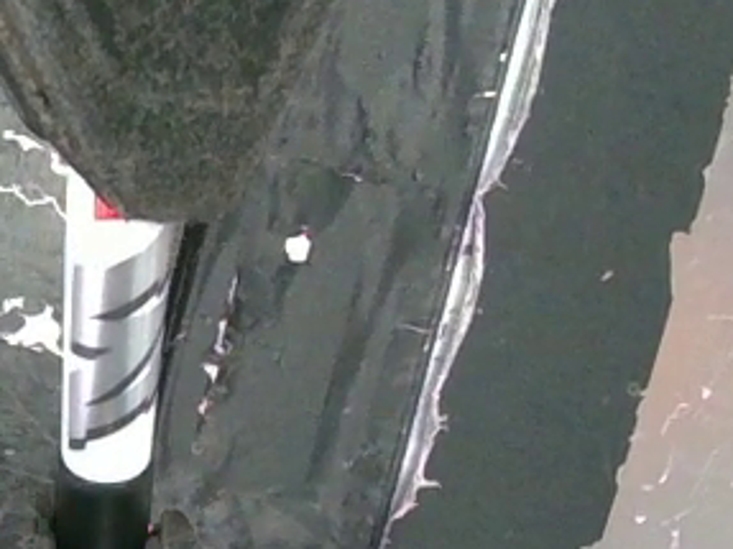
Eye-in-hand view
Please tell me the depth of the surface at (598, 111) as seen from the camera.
29cm
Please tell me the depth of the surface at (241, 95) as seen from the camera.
9cm
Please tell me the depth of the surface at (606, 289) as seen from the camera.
29cm
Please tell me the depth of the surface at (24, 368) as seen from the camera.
25cm
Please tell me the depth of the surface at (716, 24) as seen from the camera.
29cm
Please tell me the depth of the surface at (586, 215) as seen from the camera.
29cm
